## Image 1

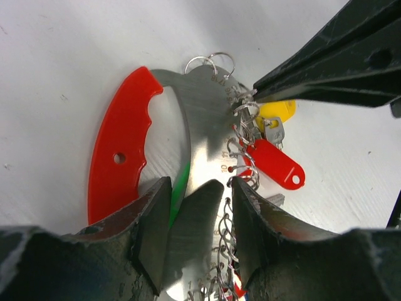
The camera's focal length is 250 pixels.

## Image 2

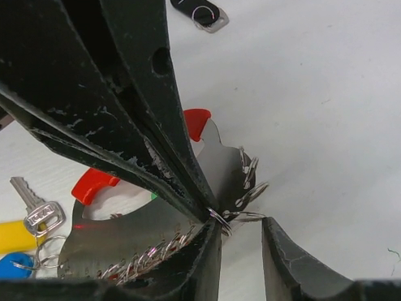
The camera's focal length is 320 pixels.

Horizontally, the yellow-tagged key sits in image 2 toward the left.
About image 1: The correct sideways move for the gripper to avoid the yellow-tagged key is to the left.
